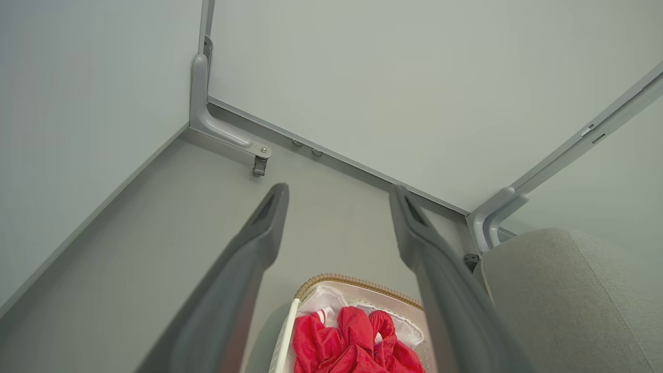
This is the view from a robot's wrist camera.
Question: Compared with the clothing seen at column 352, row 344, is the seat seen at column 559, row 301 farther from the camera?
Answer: Yes.

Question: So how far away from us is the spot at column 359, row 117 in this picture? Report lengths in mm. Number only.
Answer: 692

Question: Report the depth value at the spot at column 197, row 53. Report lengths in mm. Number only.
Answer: 503

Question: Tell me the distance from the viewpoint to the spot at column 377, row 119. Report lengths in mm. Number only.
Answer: 690

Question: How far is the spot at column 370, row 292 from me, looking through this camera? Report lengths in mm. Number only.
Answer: 449

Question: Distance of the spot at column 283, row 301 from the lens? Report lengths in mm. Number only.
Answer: 510

